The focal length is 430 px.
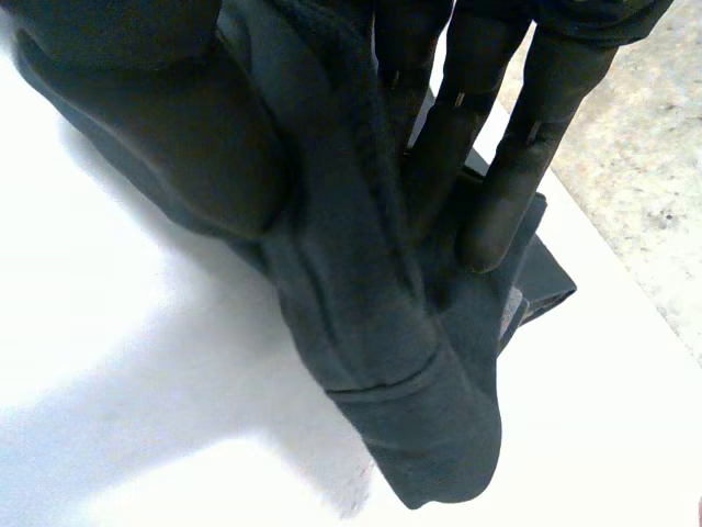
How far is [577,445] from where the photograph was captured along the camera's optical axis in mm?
265

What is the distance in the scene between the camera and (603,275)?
0.500m

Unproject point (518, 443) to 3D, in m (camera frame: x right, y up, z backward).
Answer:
(0.092, -0.099, -0.232)

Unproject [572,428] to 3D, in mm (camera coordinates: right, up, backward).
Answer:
(142, -107, -271)

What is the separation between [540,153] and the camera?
0.119m

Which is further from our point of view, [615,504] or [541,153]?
[615,504]

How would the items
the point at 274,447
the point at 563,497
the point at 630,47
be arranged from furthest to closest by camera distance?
the point at 630,47
the point at 563,497
the point at 274,447

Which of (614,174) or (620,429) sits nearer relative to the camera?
(620,429)

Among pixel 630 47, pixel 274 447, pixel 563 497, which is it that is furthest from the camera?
pixel 630 47

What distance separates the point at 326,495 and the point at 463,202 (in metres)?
0.114

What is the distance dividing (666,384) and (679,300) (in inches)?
7.20

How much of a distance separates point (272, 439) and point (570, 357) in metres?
0.260

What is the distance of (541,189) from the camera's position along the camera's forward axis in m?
0.538

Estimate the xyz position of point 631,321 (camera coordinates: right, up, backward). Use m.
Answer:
(0.309, -0.067, -0.466)

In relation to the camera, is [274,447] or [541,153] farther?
[274,447]

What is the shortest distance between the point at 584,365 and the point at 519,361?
91 mm

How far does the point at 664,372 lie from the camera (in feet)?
1.434

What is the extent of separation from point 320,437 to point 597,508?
18.6 centimetres

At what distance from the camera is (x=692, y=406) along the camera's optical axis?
0.434 metres

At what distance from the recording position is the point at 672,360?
48.2cm

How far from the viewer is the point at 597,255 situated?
1.727ft

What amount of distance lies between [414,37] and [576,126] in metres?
0.586

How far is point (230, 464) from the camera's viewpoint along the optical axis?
0.143 m
